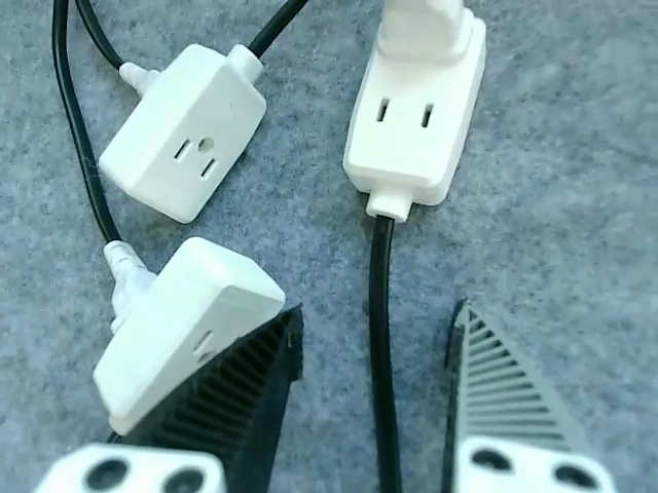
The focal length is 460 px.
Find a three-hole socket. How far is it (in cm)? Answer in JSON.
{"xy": [186, 135], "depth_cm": 15.3}
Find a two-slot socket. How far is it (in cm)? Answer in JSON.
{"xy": [416, 114], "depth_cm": 13.6}
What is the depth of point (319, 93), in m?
0.179
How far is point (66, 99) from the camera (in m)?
0.223
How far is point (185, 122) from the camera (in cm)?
15.1
